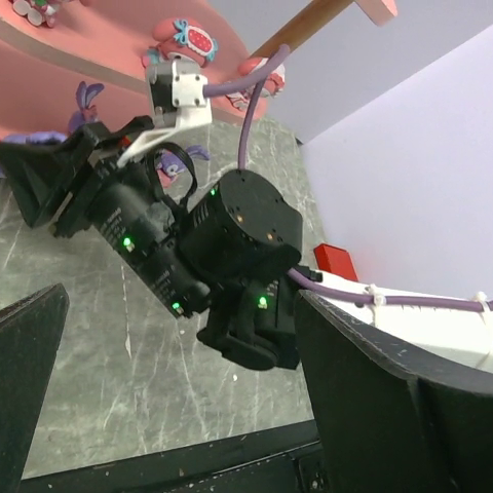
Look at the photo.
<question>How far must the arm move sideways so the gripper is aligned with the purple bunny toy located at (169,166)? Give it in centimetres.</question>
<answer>left by 3.0 cm</answer>
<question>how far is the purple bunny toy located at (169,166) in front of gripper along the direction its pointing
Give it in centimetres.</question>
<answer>32.9 cm</answer>
